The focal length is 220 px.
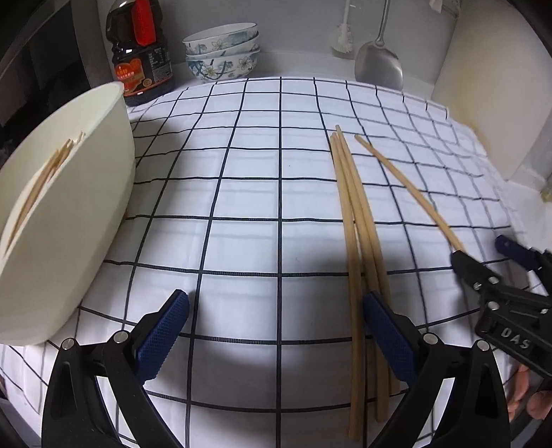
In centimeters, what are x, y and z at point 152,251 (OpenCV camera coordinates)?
(-8.2, 1.8, 12.8)

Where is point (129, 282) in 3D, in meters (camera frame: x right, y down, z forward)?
(-0.095, 0.037, 0.114)

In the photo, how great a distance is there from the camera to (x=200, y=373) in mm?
89

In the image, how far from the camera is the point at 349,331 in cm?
10.5

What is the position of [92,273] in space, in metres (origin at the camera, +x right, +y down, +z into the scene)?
(-0.121, 0.032, 0.102)

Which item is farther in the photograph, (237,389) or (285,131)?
(285,131)

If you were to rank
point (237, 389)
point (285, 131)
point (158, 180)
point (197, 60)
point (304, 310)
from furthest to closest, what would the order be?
point (197, 60), point (285, 131), point (158, 180), point (304, 310), point (237, 389)

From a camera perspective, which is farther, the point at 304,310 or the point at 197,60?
the point at 197,60

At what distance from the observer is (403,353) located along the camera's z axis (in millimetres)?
61

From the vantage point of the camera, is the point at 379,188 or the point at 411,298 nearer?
the point at 411,298

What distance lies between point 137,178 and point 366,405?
24.3 cm

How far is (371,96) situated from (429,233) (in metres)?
0.22

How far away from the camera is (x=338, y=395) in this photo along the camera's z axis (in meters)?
0.08

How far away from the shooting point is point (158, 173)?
0.558 feet

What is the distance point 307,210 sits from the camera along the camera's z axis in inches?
5.93

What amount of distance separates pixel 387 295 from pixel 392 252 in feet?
0.11

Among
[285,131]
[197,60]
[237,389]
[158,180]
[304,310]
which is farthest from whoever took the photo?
[197,60]

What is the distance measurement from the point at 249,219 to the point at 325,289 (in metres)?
0.07

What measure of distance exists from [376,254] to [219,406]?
0.13 meters

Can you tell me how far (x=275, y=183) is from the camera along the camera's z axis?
16.4 cm

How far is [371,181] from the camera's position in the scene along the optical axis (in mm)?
170

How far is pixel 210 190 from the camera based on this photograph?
0.16 meters

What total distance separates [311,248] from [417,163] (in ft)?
0.54
